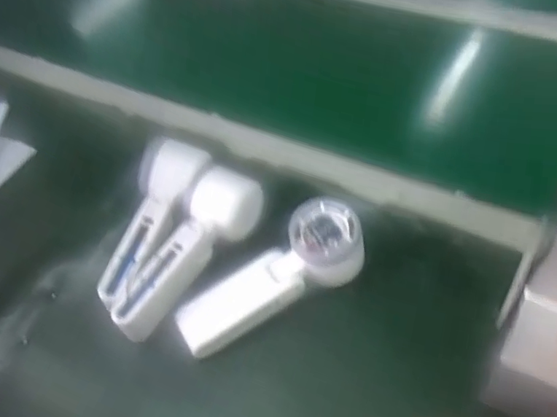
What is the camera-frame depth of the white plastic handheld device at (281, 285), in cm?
41.7
